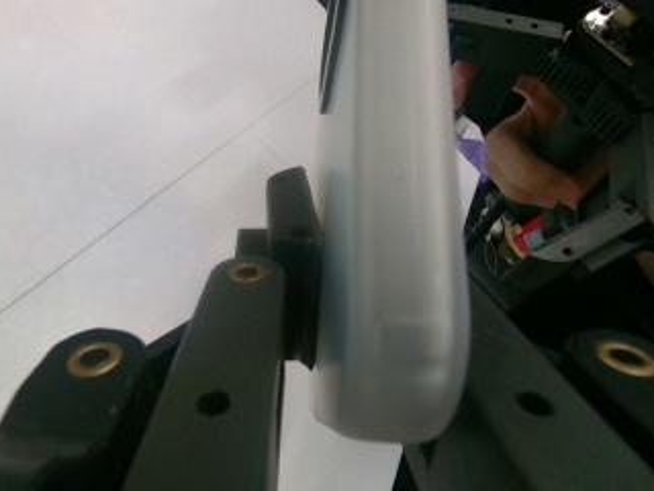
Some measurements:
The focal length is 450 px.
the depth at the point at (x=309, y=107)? 0.368 m.
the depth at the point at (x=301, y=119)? 0.351 m.
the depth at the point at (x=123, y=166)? 0.225 m.
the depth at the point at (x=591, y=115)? 0.189 m.
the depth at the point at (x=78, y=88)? 0.229 m.
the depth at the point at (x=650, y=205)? 0.170 m.
